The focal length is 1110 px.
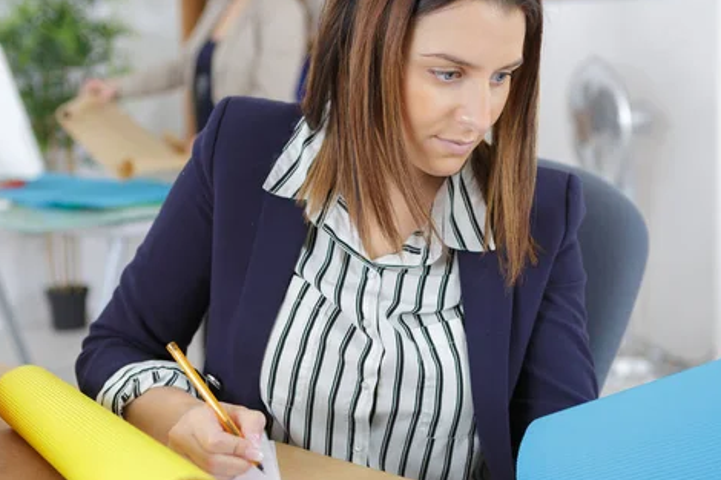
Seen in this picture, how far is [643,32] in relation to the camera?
392 cm

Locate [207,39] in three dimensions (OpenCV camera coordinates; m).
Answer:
(-0.60, -0.79, 4.38)

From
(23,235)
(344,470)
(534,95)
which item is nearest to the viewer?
(344,470)

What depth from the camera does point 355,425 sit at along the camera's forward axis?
1325 millimetres

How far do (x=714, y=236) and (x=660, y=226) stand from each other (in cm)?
25

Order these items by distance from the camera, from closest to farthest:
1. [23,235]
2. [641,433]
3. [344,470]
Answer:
[641,433], [344,470], [23,235]

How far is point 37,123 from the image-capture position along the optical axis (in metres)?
5.00

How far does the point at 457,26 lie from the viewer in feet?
3.91

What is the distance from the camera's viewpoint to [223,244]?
1344mm

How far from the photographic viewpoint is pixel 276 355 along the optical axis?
4.34ft

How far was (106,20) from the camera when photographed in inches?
207

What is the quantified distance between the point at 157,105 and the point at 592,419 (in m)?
4.95

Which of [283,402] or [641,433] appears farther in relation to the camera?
[283,402]

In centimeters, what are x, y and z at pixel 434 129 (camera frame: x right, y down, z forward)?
(8, -12, 125)

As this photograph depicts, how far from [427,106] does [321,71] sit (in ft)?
0.53

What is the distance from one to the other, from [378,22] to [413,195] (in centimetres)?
21

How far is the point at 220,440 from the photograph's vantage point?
3.30ft

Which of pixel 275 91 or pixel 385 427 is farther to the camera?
pixel 275 91

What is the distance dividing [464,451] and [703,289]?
106 inches

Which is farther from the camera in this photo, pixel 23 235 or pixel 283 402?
pixel 23 235

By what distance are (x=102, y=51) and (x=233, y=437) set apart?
4.47 metres

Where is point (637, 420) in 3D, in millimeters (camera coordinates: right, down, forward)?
(219, 143, 875)

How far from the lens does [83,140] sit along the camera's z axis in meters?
3.41
